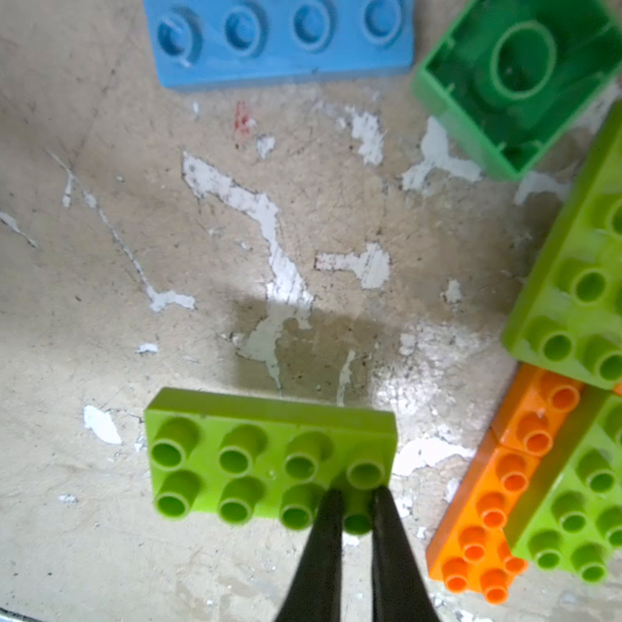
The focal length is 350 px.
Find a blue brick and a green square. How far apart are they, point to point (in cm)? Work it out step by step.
Blue brick: pixel (283, 38), depth ≈ 8.3 cm
Green square: pixel (520, 80), depth ≈ 8.0 cm
Difference across the image ≈ 5.6 cm
Depth difference = 8.3 - 8.0 = 0.3 cm
Distance = √(difference across the image² + depth difference²) = √(5.6² + 0.3²) = 5.6 cm
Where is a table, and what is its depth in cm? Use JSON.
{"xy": [19, 269], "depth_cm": 11.5}
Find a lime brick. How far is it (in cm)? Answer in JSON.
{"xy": [271, 457], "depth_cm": 9.0}
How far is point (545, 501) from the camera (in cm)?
11.2
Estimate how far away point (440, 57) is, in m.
0.076
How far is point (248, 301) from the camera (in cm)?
11.5
